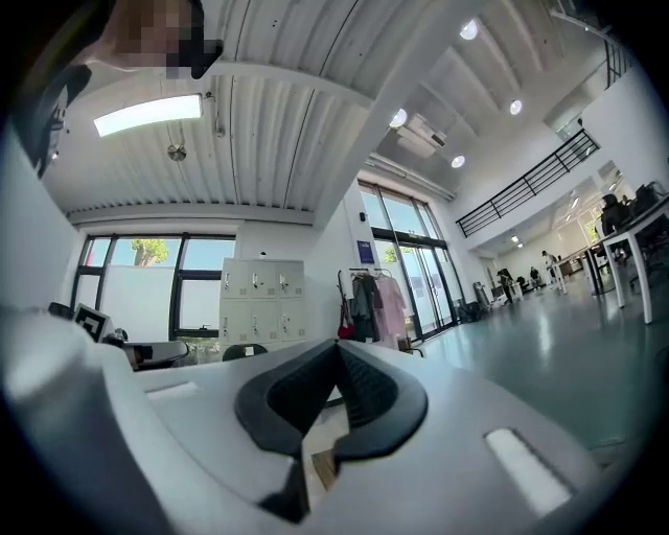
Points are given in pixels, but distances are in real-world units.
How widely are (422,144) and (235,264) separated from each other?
568.6 centimetres

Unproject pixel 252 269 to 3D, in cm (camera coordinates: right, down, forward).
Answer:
(-93.2, 7.6, 156.2)

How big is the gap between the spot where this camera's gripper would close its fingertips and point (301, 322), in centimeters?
162.3

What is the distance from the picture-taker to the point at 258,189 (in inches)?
77.68

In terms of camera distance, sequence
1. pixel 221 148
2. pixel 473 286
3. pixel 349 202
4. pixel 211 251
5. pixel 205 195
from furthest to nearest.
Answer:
pixel 473 286 > pixel 349 202 > pixel 211 251 > pixel 205 195 > pixel 221 148

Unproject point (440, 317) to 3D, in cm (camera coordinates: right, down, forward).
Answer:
(259.0, 141.6, 351.6)

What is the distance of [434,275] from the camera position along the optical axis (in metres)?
4.060

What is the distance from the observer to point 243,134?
3.951ft

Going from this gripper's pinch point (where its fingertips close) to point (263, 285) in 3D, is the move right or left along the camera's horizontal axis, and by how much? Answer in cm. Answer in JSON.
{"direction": "left", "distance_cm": 78.7}

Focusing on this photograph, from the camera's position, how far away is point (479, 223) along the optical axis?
4.724 meters

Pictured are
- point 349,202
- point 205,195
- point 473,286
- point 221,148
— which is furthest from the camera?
point 473,286

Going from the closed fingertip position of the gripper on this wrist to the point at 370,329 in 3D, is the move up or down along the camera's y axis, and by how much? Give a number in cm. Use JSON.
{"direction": "down", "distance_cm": 85.3}

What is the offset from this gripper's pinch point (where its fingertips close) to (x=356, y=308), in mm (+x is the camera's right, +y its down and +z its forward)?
(244, 579, 1960)

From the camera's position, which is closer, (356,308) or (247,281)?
(247,281)

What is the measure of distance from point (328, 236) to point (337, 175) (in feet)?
3.812

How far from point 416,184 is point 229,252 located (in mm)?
6015

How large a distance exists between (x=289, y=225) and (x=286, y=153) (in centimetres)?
115.3

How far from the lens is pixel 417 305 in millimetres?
3391

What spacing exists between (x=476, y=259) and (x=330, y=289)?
630.5 centimetres

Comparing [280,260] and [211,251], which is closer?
[280,260]

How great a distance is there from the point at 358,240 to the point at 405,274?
4.919 ft

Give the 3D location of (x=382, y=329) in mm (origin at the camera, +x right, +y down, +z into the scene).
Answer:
(586, 933, 2031)

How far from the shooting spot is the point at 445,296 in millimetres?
3931

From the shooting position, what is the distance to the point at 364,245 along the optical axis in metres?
2.940

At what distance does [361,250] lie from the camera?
9.374 feet

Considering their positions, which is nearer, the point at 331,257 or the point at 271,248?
the point at 271,248

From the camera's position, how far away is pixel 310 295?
2171mm
